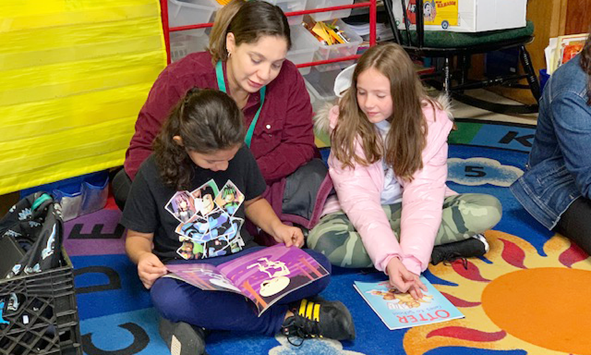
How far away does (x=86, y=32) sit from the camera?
1969 mm

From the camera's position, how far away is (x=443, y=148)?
6.01 ft

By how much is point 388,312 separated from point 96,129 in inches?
41.5

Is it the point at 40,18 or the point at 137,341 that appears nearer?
the point at 137,341

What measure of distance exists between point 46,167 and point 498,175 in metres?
1.45

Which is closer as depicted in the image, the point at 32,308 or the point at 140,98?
the point at 32,308

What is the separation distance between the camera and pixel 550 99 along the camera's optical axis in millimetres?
1869

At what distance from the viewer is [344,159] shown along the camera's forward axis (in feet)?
5.93

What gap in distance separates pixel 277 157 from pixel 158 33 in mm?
576

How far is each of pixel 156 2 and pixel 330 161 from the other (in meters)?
0.73

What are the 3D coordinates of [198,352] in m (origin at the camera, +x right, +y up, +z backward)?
(-0.20, -0.35, -1.40)

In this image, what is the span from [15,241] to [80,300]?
0.32m

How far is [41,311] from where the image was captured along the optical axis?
49.1 inches

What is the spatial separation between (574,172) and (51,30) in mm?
1449

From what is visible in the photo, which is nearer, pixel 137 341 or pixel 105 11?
pixel 137 341

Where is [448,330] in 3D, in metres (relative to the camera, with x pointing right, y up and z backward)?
(0.33, -0.33, -1.52)

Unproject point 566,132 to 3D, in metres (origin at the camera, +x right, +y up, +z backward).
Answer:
(0.70, 0.12, -1.80)

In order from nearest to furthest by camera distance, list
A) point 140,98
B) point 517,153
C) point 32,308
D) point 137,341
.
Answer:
point 32,308, point 137,341, point 140,98, point 517,153

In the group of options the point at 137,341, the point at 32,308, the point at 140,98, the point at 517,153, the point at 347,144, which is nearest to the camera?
the point at 32,308

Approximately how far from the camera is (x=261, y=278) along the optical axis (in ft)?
4.72

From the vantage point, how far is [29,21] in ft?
6.10

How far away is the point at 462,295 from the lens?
1664mm

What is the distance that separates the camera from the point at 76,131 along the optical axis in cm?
204
